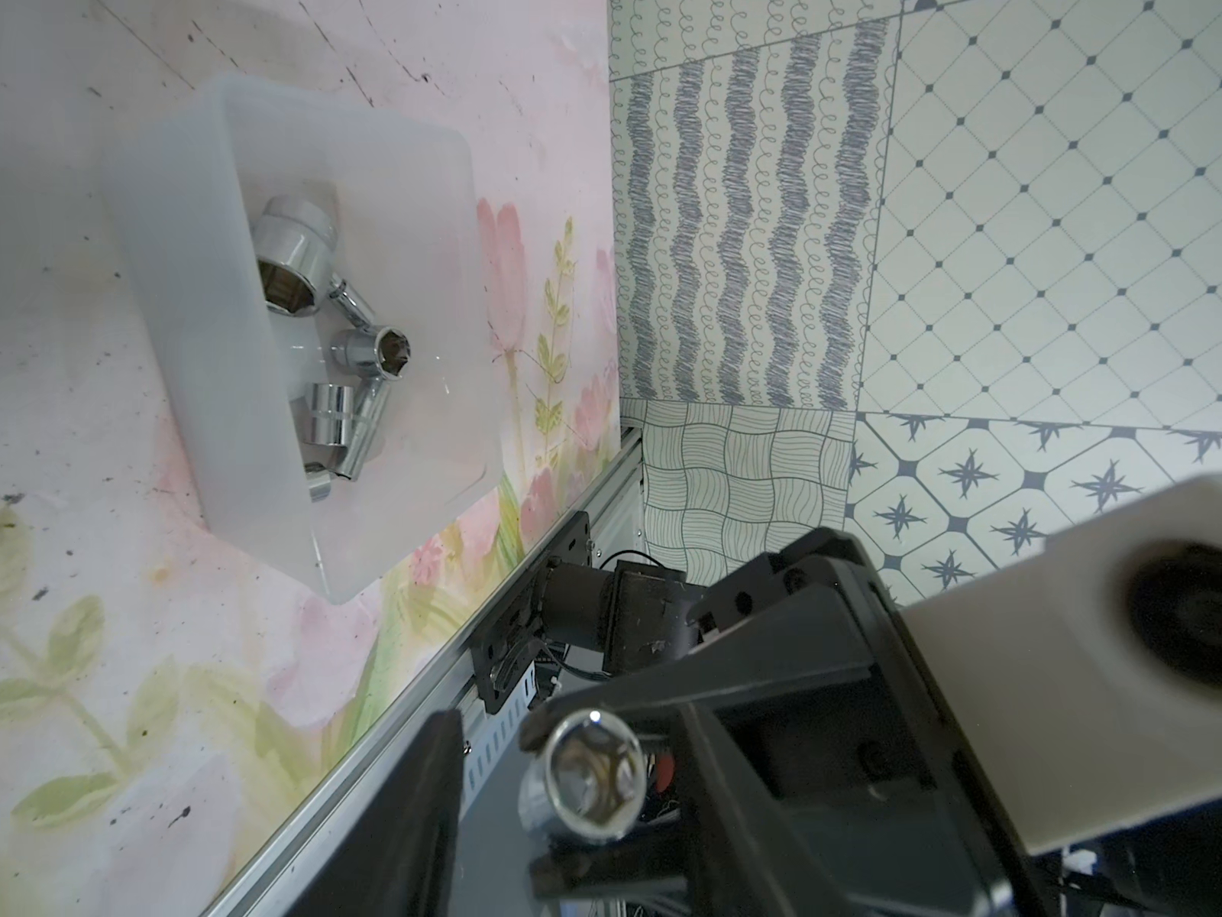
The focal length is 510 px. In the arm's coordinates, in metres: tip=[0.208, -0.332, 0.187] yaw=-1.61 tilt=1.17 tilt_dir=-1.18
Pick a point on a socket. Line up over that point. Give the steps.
Socket: pixel (583, 774)
Spot straight below the gripper: (568, 737)
Error right in the picture ≈ -0.003 m
Error up in the picture ≈ -0.004 m
Picture right, in the arm's axes = (cos(yaw), sin(yaw)) = (cos(-1.61), sin(-1.61)) = (-0.039, -0.999)
Picture up, in the arm's axes = (-sin(yaw), cos(yaw)) = (0.999, -0.039)
Move = error right × picture right + error up × picture up = -0.003 × (-0.039, -0.999) + (-0.004) × (0.999, -0.039) = (-0.004, 0.003) m
Target = tip + move = (0.208, -0.332) + (-0.004, 0.003) = (0.204, -0.329) m
Distance to move = √((-0.004)² + 0.003²) = 0.005 m
Already lined up (within 0.02 m)? 0.005 < 0.02, so yes
